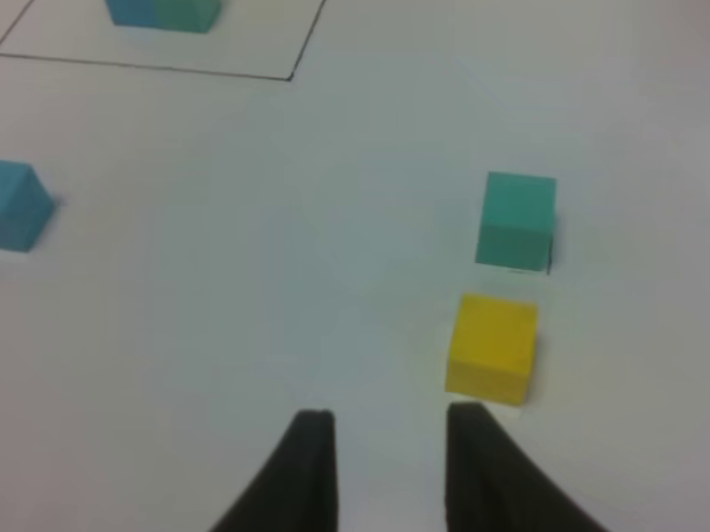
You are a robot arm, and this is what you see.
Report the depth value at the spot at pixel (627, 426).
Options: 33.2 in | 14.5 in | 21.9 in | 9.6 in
14.5 in

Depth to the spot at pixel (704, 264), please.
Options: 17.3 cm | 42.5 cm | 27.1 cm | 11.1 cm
42.5 cm

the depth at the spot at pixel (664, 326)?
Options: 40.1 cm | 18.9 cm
40.1 cm

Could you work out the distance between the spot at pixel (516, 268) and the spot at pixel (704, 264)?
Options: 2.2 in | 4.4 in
4.4 in

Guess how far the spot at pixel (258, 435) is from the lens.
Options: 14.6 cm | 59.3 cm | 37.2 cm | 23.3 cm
37.2 cm

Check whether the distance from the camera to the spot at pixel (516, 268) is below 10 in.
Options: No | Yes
No

